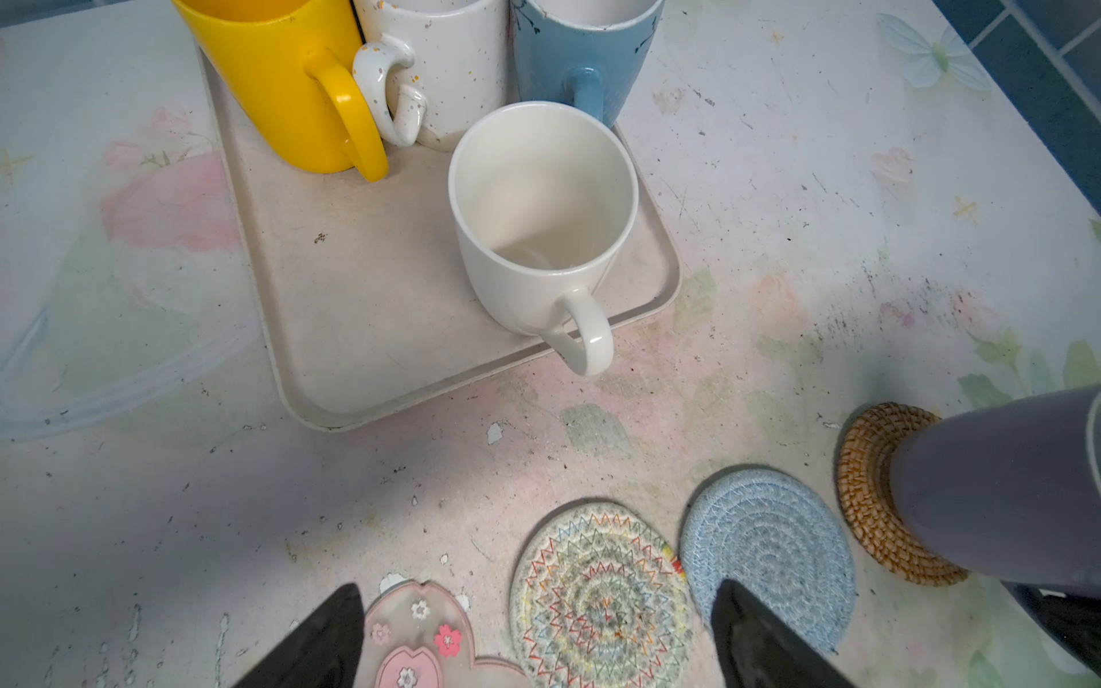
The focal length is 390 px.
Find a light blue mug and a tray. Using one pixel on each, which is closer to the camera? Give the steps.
Light blue mug: at (578, 41), depth ≈ 19.0 cm
Tray: at (380, 331), depth ≈ 25.1 cm
Comparison: 19.0 < 25.1
Closer to the camera: light blue mug
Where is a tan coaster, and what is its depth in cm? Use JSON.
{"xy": [889, 421], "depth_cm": 26.4}
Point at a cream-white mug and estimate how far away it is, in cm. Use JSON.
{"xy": [430, 65], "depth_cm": 21.4}
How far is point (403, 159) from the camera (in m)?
0.282
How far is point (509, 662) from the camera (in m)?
0.214
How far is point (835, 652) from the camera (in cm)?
23.1
